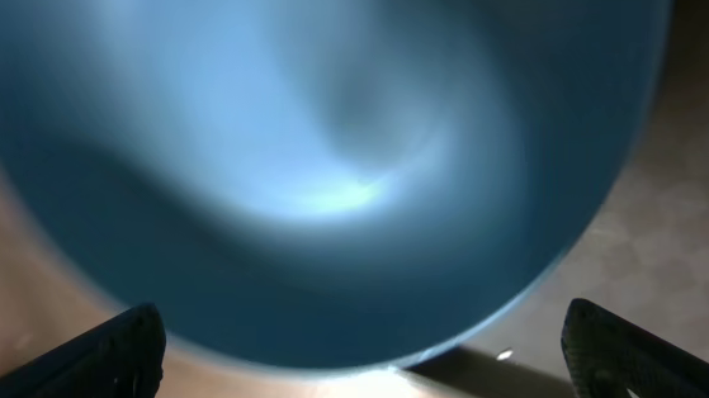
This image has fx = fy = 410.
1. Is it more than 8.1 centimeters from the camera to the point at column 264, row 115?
yes
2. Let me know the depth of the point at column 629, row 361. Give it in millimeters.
74
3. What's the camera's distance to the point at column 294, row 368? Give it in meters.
0.137
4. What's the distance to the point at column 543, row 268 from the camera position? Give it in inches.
4.1
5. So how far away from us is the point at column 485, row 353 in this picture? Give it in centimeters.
17.1
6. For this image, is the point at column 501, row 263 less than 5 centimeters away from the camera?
no
